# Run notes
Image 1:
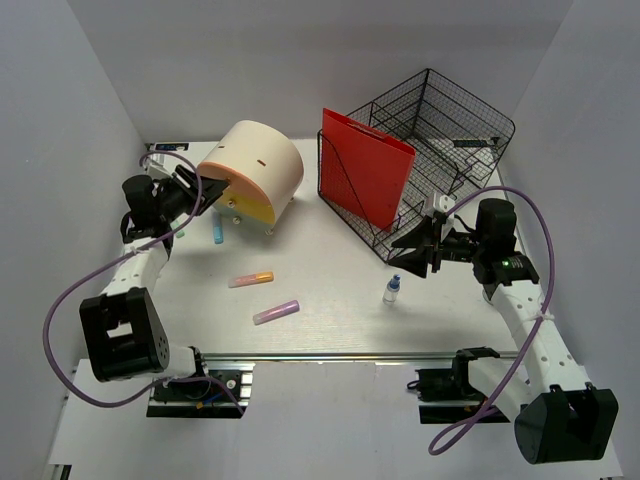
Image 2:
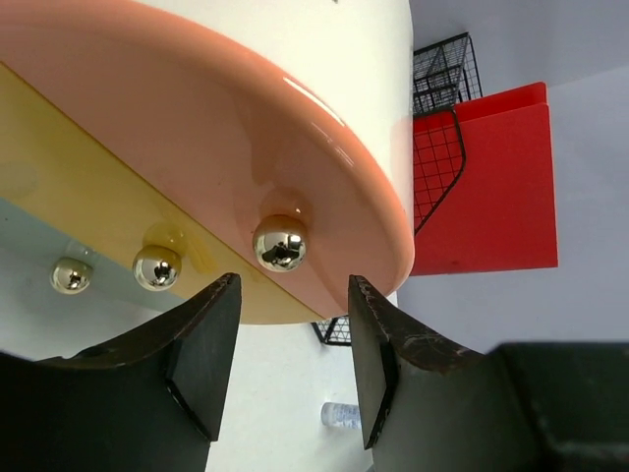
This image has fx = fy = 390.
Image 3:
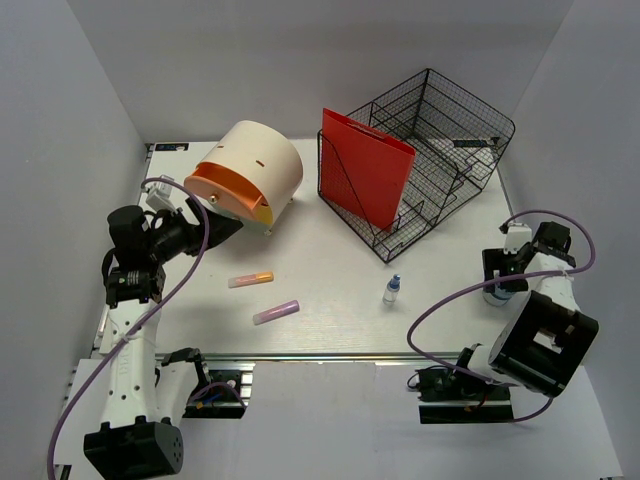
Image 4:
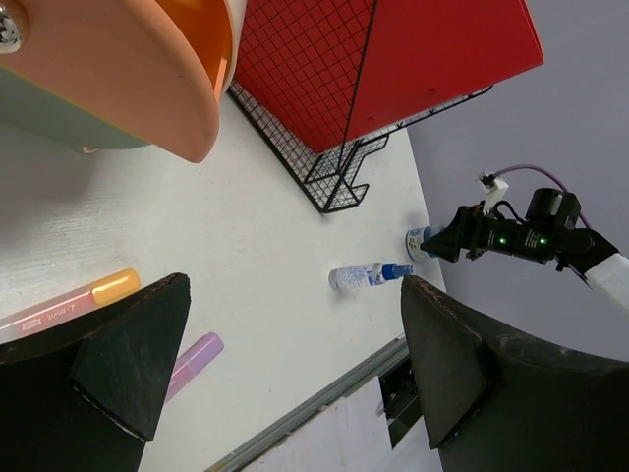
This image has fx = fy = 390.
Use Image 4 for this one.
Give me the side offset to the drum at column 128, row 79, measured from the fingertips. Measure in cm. left 7.5
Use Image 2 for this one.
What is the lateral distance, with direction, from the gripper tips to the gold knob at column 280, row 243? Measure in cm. left 0.5
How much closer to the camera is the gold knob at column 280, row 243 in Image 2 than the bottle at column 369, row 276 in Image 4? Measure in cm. 38.4
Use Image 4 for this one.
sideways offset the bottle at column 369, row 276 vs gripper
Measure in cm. right 8.9
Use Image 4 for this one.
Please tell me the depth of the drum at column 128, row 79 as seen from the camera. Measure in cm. 17.1
